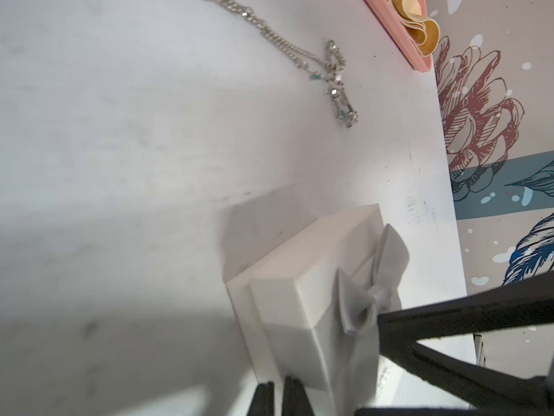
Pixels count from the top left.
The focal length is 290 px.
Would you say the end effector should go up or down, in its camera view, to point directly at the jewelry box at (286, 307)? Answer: up
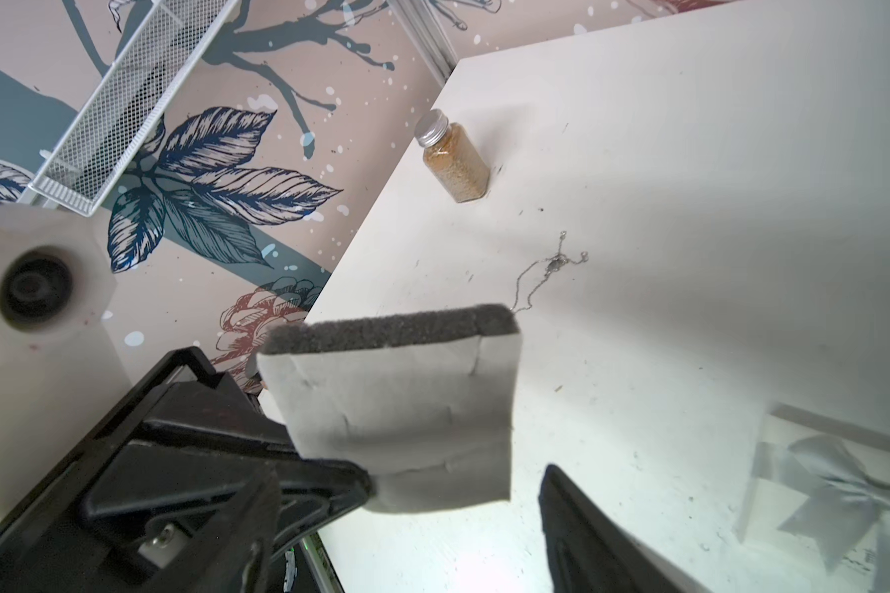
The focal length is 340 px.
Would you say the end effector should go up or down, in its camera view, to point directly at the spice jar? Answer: up
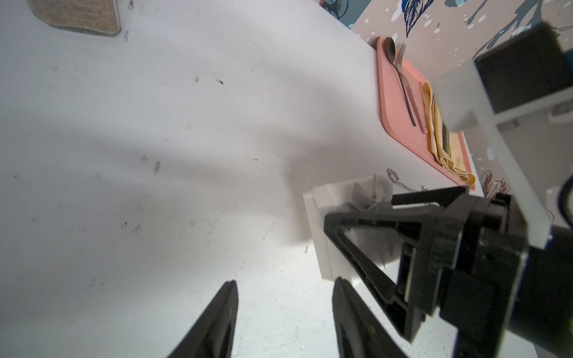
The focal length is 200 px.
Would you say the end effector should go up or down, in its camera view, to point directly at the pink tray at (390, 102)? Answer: up
